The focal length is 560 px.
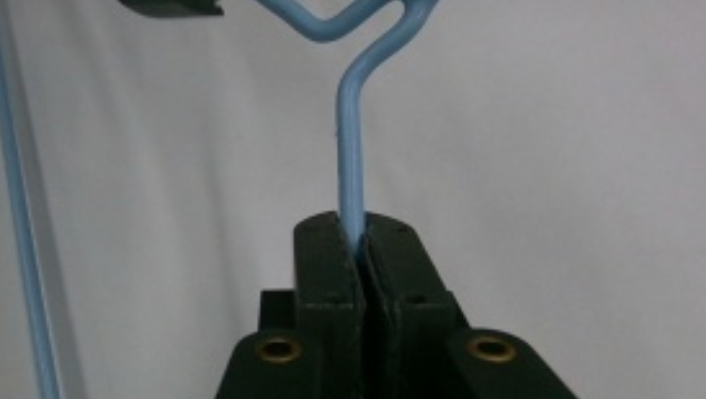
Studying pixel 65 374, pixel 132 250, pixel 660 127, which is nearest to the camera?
pixel 65 374

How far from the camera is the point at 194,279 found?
153mm

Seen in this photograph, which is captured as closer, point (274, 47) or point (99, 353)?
point (99, 353)

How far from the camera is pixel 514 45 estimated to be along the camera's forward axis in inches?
9.22

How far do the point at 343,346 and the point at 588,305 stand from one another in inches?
5.25

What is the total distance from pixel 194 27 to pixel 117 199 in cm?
7.4

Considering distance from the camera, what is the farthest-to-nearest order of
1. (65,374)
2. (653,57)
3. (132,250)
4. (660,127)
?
(653,57), (660,127), (132,250), (65,374)

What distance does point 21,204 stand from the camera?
15.1 cm

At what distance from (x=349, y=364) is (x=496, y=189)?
13.4cm

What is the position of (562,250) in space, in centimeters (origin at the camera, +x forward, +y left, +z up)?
(19.0, -6.8, -1.7)

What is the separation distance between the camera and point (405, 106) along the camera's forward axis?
8.03 inches

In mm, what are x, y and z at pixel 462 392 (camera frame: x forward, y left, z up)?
(64, -12, -22)

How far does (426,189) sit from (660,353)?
0.288 ft

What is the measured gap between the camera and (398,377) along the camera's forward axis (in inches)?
2.89

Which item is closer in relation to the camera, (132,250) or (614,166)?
(132,250)

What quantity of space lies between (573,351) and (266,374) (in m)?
0.136

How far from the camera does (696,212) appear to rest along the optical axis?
0.212 meters

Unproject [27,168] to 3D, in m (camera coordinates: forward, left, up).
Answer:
(0.157, 0.096, 0.009)

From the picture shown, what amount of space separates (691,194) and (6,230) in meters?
0.230

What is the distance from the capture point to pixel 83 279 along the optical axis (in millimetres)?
145

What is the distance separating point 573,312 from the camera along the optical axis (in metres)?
0.179

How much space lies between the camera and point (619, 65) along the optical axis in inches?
9.57

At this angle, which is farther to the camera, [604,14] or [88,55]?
[604,14]
